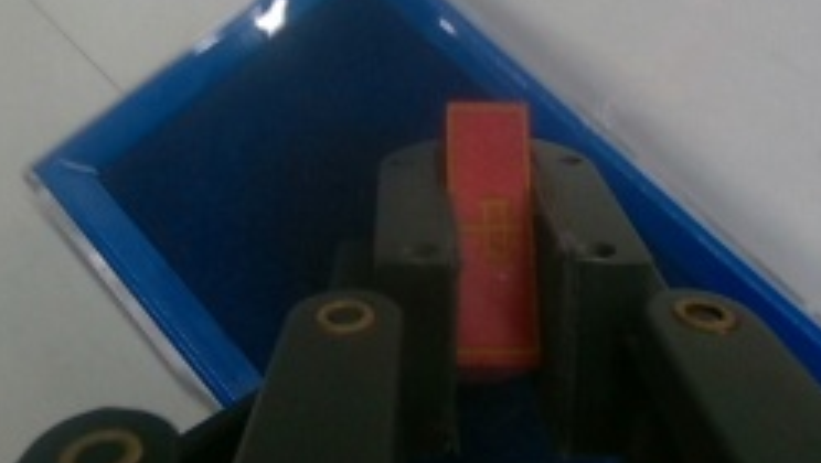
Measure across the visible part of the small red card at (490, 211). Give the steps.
True span: about 3.4 cm
Edges: (486, 103), (496, 370)
Span in pixels = sqrt((496 - 486)^2 + (370 - 103)^2) = 267 px
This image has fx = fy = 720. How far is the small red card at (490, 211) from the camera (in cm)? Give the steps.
Distance from the camera = focal length * true span / span in pixels = 720 * 3.4 / 267 = 9.2 cm
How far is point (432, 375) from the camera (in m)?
0.079
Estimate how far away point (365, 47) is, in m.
0.145
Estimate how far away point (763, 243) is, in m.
0.146
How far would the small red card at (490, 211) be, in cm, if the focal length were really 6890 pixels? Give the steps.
Distance from the camera = focal length * true span / span in pixels = 6890 * 3.4 / 267 = 87.7 cm
